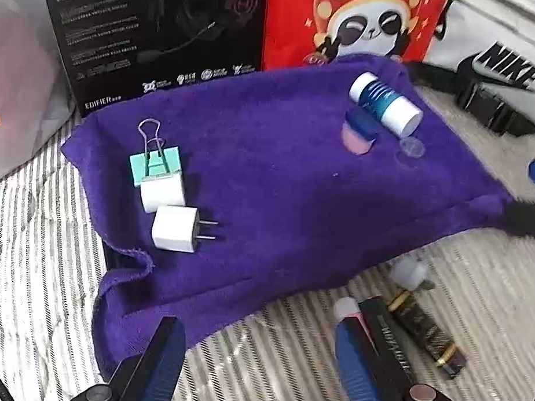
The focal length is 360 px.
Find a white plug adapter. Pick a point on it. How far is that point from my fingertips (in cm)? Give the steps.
Where the fingertips would meet: pixel (258, 325), depth: about 13.1 cm
White plug adapter: pixel (178, 229), depth: about 24.0 cm
Ahead = object depth - fingertip depth = 24.0 - 13.1 = 10.9 cm
Right of the fingertips: about -5.5 cm
Down from the fingertips: about -3.8 cm
Distance = sqrt(ahead^2 + right^2 + down^2) = sqrt(10.9^2 + (-5.5)^2 + (-3.8)^2) = 12.8 cm
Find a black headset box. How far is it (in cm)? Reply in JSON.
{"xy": [160, 0], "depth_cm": 26.4}
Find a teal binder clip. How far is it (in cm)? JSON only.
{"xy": [153, 166], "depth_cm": 28.3}
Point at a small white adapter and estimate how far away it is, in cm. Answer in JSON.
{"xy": [407, 268], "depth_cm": 24.7}
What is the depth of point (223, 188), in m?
0.29
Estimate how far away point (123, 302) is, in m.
0.20
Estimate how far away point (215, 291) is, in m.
0.21
